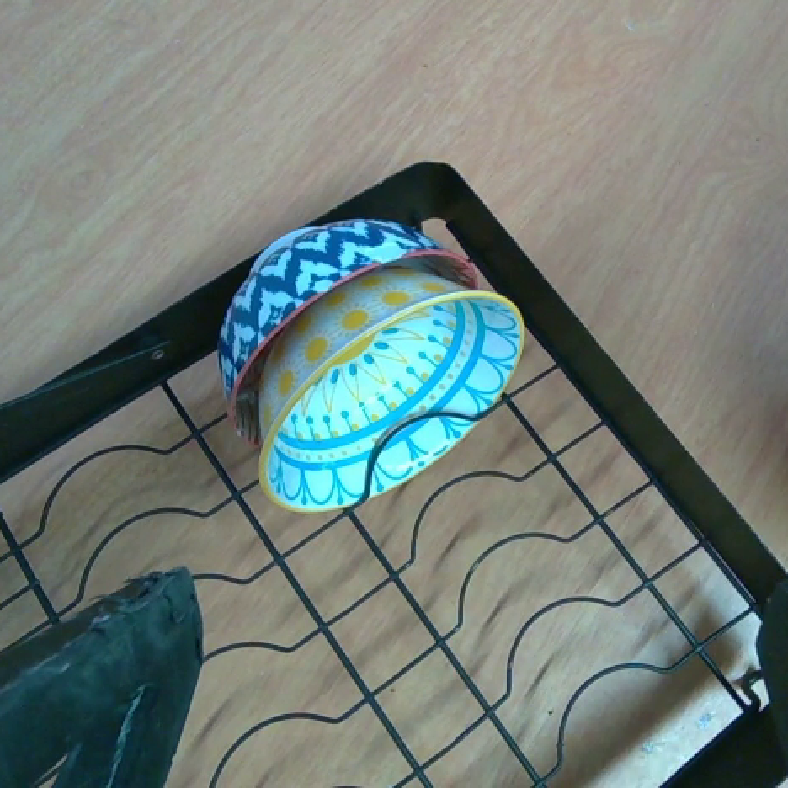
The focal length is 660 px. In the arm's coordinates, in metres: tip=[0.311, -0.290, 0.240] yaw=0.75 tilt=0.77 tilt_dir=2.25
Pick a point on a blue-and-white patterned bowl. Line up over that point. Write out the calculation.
Blue-and-white patterned bowl: pixel (448, 354)
Spot straight below the gripper: (447, 598)
Offset right in the picture: about -0.002 m
Offset up in the picture: about 0.109 m
Picture right, in the arm's axes = (cos(yaw), sin(yaw)) = (cos(0.75), sin(0.75)) = (0.732, 0.682)
Picture up, in the arm's axes = (-sin(yaw), cos(yaw)) = (-0.682, 0.732)
Move = offset right * picture right + offset up * picture up = -0.002 * (0.732, 0.682) + 0.109 * (-0.682, 0.732) = (-0.076, 0.078) m
New position = tip + move = (0.311, -0.290) + (-0.076, 0.078) = (0.235, -0.212) m
Length of the move = sqrt((-0.076)^2 + 0.078^2) = 0.109 m
Lined up to begin with (within 0.02 m)? 0.109 >= 0.02, so no
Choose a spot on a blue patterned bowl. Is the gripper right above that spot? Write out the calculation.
Blue patterned bowl: pixel (308, 261)
Spot straight below the gripper: (447, 598)
Offset right in the picture: about -0.054 m
Offset up in the picture: about 0.113 m
Picture right, in the arm's axes = (cos(yaw), sin(yaw)) = (cos(0.75), sin(0.75)) = (0.732, 0.682)
Picture up, in the arm's axes = (-sin(yaw), cos(yaw)) = (-0.682, 0.732)
Move = offset right * picture right + offset up * picture up = -0.054 * (0.732, 0.682) + 0.113 * (-0.682, 0.732) = (-0.117, 0.046) m
New position = tip + move = (0.311, -0.290) + (-0.117, 0.046) = (0.194, -0.244) m
Length of the move = sqrt((-0.117)^2 + 0.046^2) = 0.126 m
Lined up (within 0.02 m)? 0.126 >= 0.02, so no
